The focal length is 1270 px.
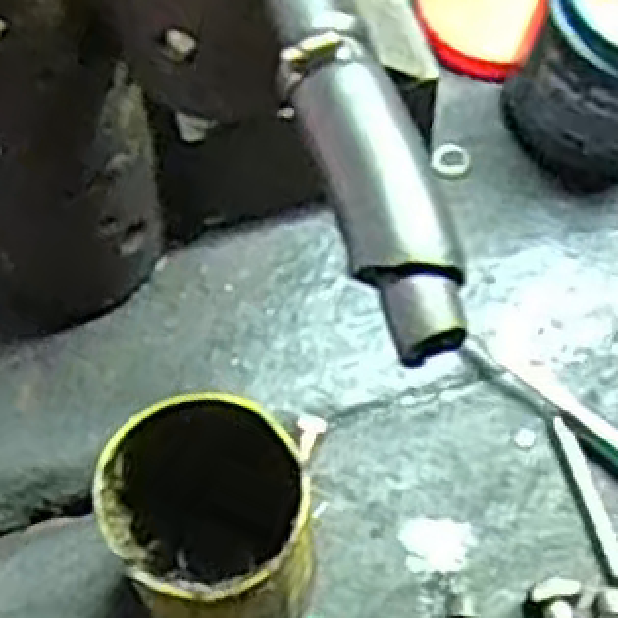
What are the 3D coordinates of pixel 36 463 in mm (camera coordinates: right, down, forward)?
(-122, 69, 561)

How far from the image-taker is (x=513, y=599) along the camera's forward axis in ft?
1.751

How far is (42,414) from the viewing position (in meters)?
0.566

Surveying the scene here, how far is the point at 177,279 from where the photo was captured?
596mm

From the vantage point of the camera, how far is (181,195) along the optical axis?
0.597m

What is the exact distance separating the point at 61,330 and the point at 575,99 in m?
0.261

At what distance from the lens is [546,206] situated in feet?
2.042

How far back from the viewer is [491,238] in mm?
610

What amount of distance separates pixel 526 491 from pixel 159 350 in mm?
176

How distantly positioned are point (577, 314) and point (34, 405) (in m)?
0.253

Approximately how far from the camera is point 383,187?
1.142ft

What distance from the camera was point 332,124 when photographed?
0.353m

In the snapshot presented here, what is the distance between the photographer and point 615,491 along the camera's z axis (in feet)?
1.794

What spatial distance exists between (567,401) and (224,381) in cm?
15.3

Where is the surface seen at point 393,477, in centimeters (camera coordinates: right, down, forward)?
(3.7, 7.4, 55.5)

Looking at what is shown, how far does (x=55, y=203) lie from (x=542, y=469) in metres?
0.239

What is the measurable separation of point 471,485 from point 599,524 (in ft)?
0.183

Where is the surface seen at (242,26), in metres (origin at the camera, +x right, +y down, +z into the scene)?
(-0.023, -0.098, 0.441)
